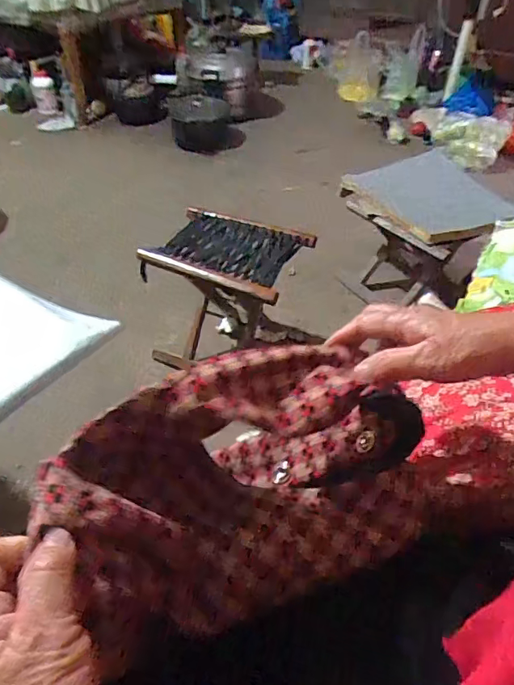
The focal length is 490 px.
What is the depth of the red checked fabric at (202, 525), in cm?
35.8
